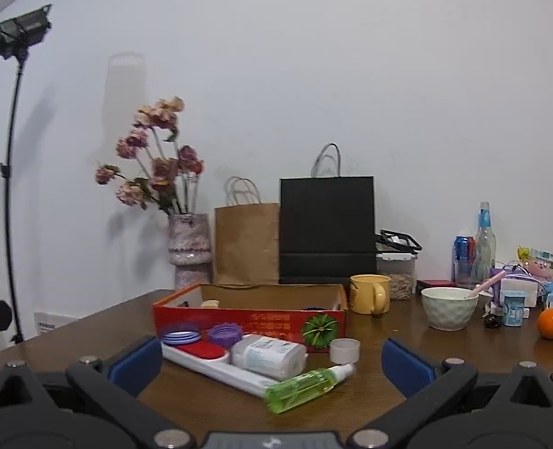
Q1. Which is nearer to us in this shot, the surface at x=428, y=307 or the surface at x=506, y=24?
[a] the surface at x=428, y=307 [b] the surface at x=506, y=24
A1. [a]

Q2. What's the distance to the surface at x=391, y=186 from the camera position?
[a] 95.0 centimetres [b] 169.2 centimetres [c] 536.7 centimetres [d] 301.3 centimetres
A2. [a]

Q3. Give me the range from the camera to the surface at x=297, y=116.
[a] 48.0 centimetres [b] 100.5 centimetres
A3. [b]

